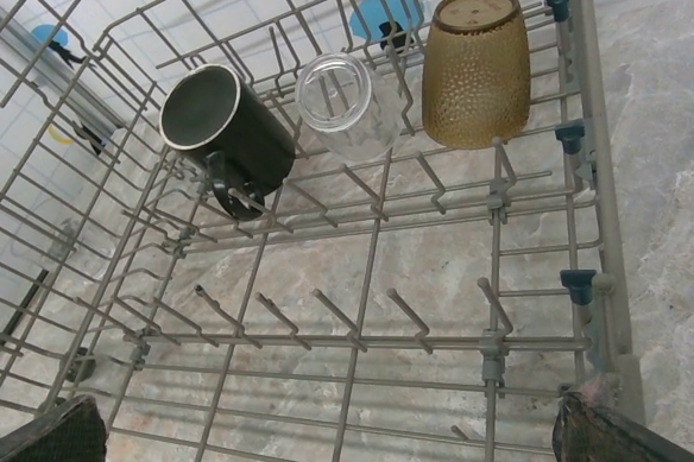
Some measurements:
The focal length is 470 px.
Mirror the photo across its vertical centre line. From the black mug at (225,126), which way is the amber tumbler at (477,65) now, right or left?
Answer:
left
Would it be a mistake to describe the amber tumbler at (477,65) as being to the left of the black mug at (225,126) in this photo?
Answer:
yes
